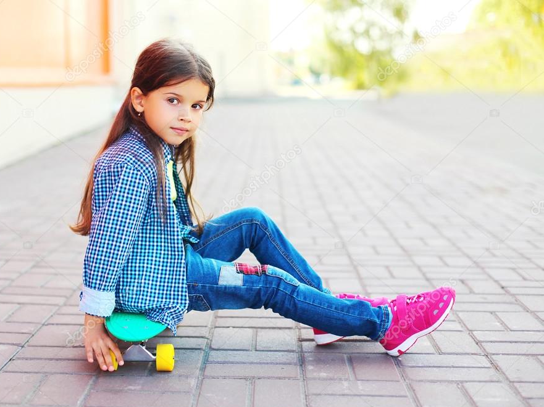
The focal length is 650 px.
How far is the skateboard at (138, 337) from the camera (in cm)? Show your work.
Edge pixels: (105, 328), (174, 349)
Actual size ≈ 24.2 cm
Size in pixels = √((174 - 105)² + (349 - 328)²) = 72 px
Depth = focal length · actual size / size in pixels = 650 · 24.2 / 72 = 218.5 cm
